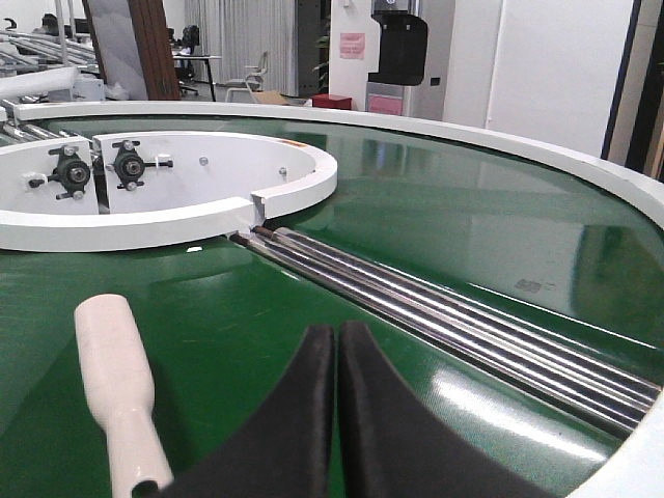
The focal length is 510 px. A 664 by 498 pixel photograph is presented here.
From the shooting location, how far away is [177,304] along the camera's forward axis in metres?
0.50

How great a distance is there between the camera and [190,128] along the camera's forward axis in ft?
4.66

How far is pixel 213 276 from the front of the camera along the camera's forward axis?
0.56 meters

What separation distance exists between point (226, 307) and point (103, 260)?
0.18 metres

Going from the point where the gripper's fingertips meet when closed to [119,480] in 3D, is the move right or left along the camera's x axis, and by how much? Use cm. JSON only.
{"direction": "left", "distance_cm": 9.4}

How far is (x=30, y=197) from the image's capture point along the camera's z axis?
3.011 feet

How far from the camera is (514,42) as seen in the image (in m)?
3.17

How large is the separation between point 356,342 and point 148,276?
0.48 meters

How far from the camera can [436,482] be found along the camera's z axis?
63 millimetres

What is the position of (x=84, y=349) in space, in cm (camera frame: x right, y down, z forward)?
(-16.5, 7.7, 33.9)

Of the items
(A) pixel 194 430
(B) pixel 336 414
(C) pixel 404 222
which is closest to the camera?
(B) pixel 336 414

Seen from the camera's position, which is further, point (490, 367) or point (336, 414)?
point (490, 367)

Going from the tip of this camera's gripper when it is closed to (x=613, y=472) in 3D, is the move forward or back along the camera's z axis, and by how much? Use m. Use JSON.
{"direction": "forward", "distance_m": 0.186}

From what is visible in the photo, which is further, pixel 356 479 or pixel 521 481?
pixel 356 479

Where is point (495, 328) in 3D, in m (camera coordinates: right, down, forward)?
(0.151, 0.089, 0.481)

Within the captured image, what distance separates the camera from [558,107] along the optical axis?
3.09m

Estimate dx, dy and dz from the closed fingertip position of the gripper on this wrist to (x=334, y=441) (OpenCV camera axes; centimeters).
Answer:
(0.0, 10.6, 21.3)

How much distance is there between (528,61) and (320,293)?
3083 mm

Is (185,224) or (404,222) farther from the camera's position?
(404,222)

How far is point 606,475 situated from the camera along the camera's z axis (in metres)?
0.30

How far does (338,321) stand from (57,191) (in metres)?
0.74

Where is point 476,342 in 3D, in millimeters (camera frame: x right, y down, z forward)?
(127, 98, 456)

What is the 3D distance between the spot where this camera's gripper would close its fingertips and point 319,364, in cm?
3.2

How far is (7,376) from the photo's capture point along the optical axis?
391mm

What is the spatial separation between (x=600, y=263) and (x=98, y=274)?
23.20 inches

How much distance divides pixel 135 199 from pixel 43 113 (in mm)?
538

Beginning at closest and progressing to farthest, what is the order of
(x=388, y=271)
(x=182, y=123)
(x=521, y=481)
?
(x=521, y=481), (x=388, y=271), (x=182, y=123)
